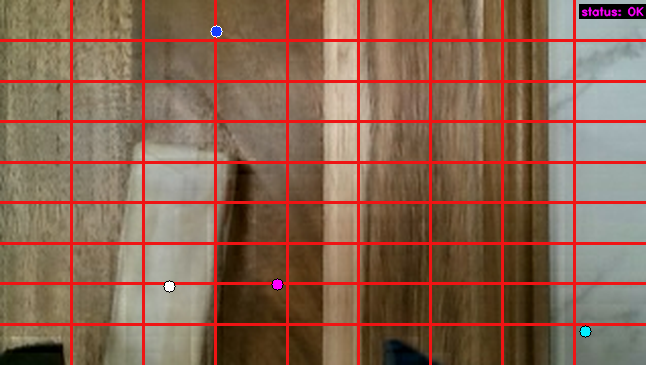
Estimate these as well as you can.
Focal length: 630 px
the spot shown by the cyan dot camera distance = 262 millimetres
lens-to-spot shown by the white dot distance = 217 millimetres
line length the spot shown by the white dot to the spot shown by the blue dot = 100 millimetres
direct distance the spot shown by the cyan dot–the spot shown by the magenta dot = 133 millimetres
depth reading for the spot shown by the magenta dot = 244 millimetres
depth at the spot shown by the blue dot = 247 millimetres
